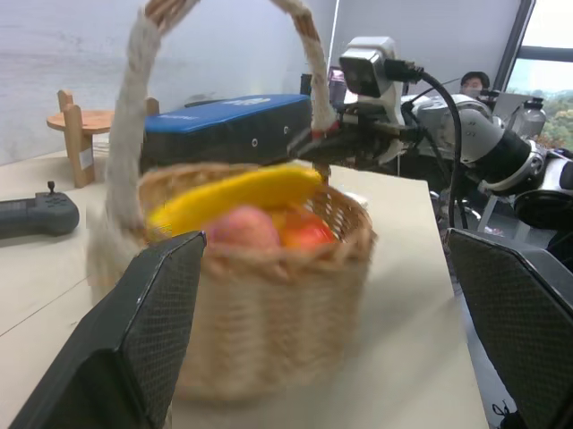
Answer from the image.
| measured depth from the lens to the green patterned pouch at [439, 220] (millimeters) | Not in the image |
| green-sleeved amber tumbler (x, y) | Not found |
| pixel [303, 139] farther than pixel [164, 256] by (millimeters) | 251 |
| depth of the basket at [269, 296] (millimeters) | 185 |
